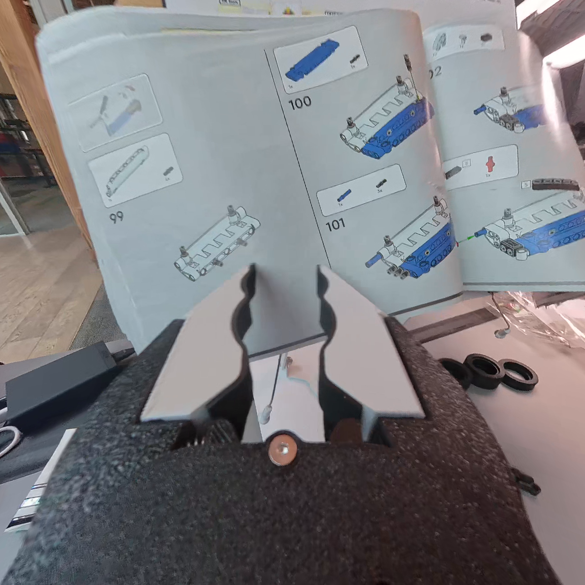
the surface at (492, 368) vs the surface at (276, 197), which is further away
Answer in JSON.
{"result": "surface at (492, 368)"}
Is the surface at (92, 60) nearer to the camera than the surface at (35, 387), or the other way round? Answer in JSON.
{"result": "surface at (92, 60)"}
how far away is the surface at (322, 185) from the surface at (35, 387)
(Unit: inches) Answer in JSON.
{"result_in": 15.1}
Estimate how far from the lens the surface at (322, 185) is. (Unit: inches) Answer in JSON.
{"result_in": 5.9}
If I drew a straight line from the surface at (492, 368) to the surface at (111, 239), how long would it be (inches)? Answer in JSON.
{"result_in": 17.2}
Estimate how far from the lens the surface at (111, 239) is. (Unit: inches) Answer in JSON.
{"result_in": 5.8}
Estimate the distance from the camera to the surface at (320, 108). (Unit: inches) Answer in JSON.
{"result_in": 5.9}
distance the surface at (92, 60) and the surface at (320, 108)
(Unit: inches) Answer in JSON.
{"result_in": 5.3}
